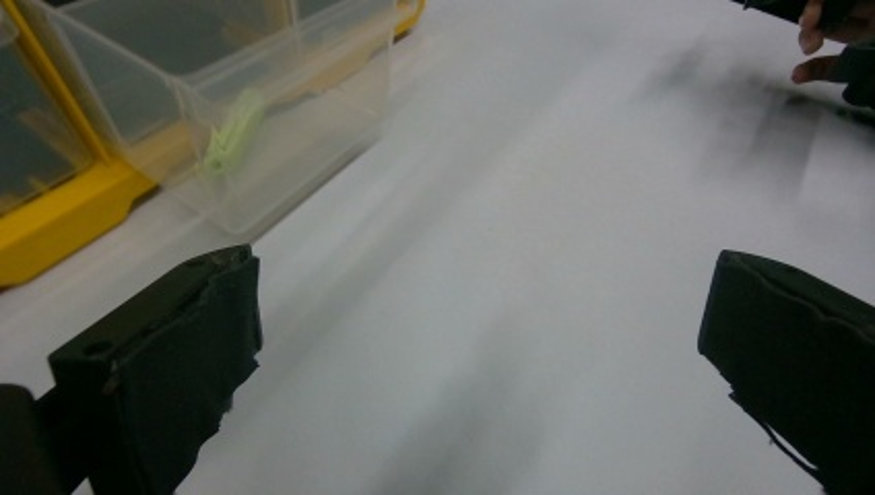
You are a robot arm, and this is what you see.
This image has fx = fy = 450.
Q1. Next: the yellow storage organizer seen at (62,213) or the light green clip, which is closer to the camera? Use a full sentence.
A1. Looking at the yellow storage organizer seen at (62,213) and the light green clip, what sits nearer the lens is the light green clip.

